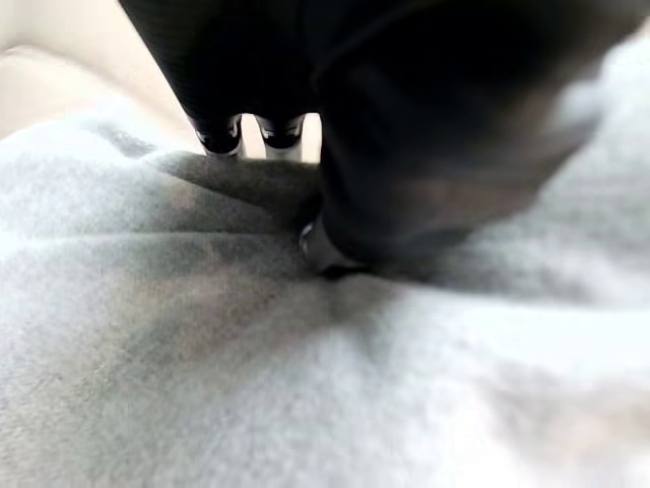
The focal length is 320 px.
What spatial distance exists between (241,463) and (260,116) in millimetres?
96

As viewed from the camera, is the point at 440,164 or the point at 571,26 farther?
the point at 440,164

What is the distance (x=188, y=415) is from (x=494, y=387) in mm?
85

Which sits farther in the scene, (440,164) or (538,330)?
(538,330)

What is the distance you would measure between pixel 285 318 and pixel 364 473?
4.9cm

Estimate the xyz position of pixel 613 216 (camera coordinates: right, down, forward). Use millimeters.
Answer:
(70, -12, 80)

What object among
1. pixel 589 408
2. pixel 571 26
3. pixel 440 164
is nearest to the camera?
pixel 571 26

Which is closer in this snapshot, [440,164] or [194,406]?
[440,164]

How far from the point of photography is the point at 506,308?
0.095m

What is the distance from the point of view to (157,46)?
72 millimetres

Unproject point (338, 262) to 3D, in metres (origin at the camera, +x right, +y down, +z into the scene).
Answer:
(0.002, 0.000, 0.105)

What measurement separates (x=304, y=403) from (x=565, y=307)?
0.079 m

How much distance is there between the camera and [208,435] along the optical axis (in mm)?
86

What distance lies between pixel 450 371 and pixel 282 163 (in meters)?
0.089

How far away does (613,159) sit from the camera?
0.072 metres

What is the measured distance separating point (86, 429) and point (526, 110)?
0.415 feet

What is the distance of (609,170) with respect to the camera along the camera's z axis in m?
0.074

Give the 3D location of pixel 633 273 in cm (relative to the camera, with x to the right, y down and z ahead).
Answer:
(7.7, 0.3, 8.2)

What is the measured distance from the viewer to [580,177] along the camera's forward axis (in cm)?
7.7

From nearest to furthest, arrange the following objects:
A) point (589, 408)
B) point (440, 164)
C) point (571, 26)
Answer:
point (571, 26), point (440, 164), point (589, 408)

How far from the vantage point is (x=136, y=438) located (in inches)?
3.44

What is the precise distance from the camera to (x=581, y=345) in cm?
8.8

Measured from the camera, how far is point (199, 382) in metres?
0.096
